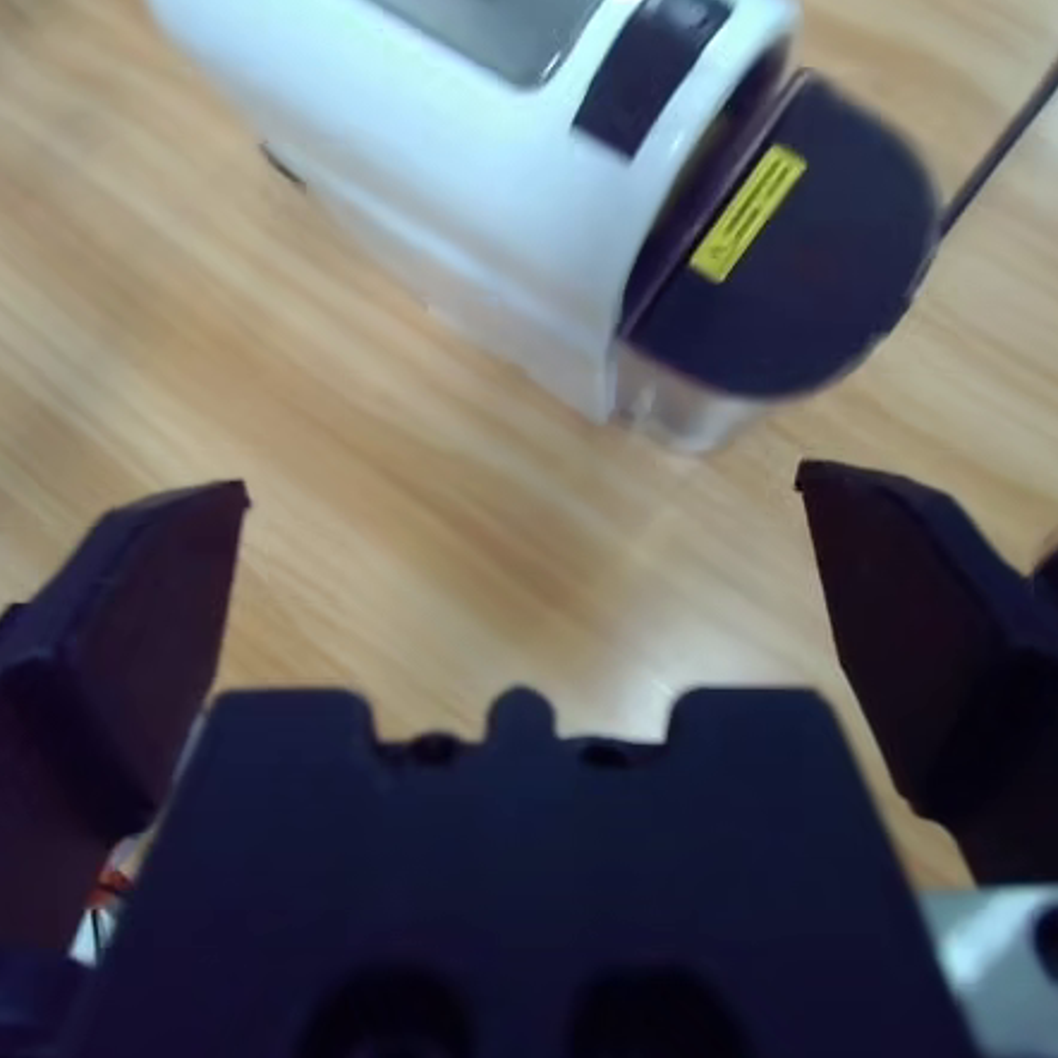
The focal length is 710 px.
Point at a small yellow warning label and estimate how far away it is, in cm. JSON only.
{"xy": [781, 166], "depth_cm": 22.7}
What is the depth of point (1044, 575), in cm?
35.9
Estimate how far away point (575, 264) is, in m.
0.211
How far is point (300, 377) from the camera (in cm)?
42.0
